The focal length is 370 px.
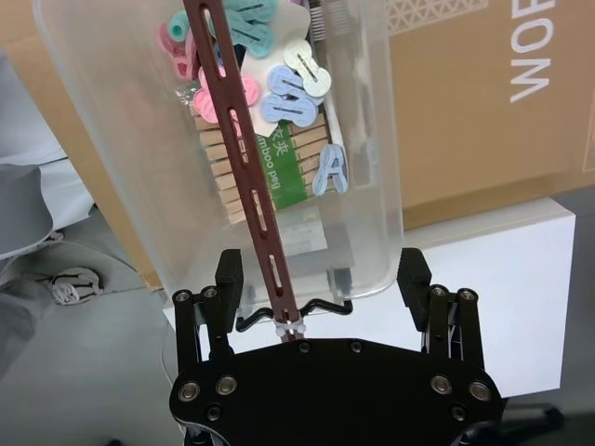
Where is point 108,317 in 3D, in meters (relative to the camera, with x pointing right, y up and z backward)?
(-0.622, -0.312, -1.201)

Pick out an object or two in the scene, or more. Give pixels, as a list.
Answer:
- handle [247, 157]

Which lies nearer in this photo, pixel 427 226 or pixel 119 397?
pixel 427 226

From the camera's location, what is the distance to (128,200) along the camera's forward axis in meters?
0.248

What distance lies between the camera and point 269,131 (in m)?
0.340

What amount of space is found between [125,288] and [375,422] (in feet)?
3.899

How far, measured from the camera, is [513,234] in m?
0.406

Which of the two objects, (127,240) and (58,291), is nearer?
(127,240)

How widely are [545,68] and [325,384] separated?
0.391 m

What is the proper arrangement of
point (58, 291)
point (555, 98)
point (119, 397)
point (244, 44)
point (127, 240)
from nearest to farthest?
point (244, 44) < point (555, 98) < point (127, 240) < point (58, 291) < point (119, 397)

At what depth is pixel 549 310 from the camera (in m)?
0.462

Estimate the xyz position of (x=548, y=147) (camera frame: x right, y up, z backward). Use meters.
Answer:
(0.274, 0.082, -0.392)

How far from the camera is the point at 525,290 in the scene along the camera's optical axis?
0.445 meters

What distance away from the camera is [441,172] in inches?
15.96

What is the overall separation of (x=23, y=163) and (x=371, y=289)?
1.752 ft

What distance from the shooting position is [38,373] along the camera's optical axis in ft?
4.374

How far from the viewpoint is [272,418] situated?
0.101 metres

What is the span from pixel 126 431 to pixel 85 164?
151.9cm
